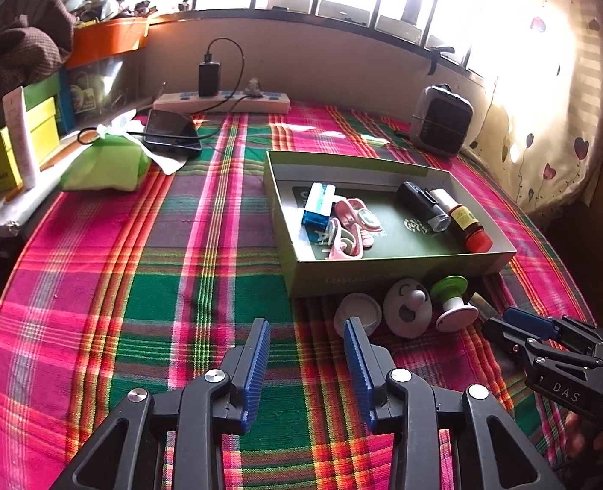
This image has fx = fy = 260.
1. From the camera, how far is the green packet at (106, 168)? Give it in inches. A rough figure will do. Return JSON.
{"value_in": 8}
2. What's the depth to the power strip at (223, 101)? Give it in inches. A rough figure will do. Return JSON.
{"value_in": 16}
3. Is it the shallow green box at (391, 266) or the spot at (513, 235) that's farther from the camera? Return JSON.
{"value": "spot at (513, 235)"}
